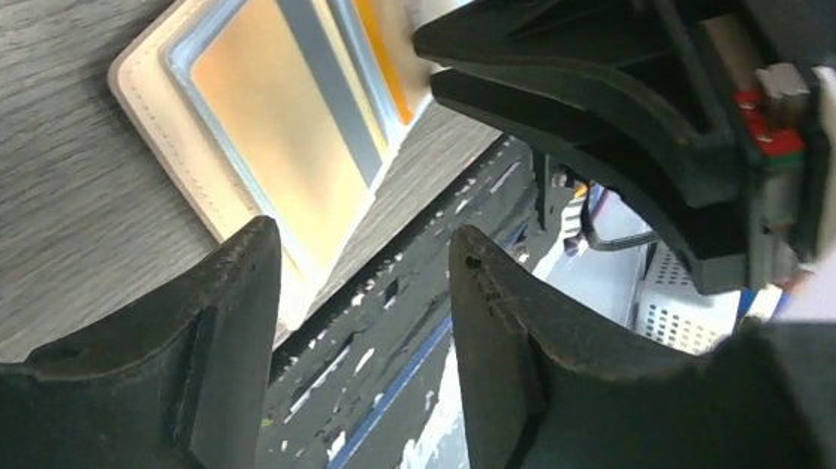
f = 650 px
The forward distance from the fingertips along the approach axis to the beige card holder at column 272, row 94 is 0.042 m.
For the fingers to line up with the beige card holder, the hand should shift 0.024 m left.
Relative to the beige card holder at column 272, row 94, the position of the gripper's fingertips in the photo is lower.
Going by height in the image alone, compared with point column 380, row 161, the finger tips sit lower.
